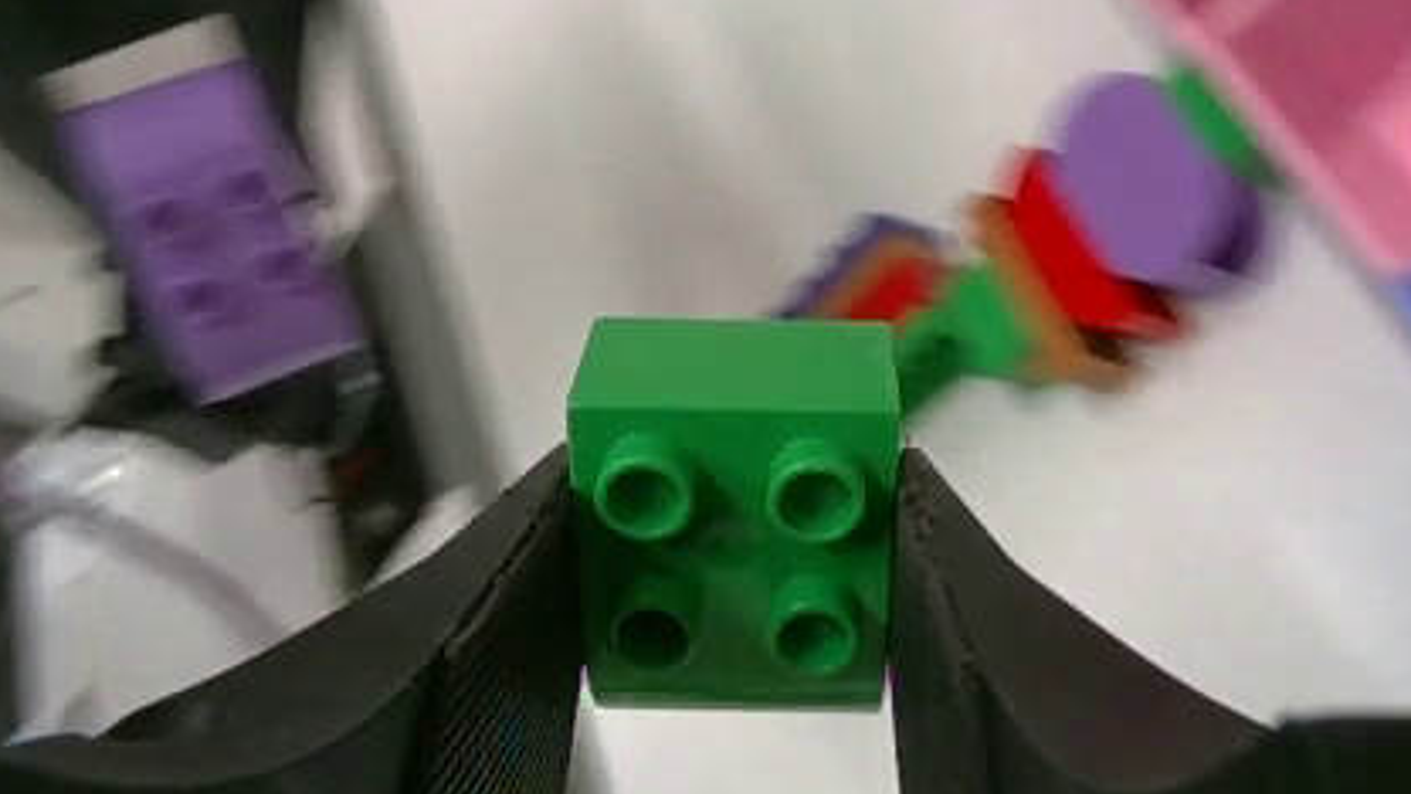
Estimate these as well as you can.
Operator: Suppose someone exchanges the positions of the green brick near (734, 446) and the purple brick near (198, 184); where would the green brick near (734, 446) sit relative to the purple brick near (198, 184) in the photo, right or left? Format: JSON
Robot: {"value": "left"}
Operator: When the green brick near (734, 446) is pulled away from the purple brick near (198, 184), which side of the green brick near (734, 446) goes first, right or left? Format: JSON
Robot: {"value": "right"}
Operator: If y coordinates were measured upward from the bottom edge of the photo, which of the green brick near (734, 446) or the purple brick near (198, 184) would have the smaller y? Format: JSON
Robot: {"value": "the green brick"}
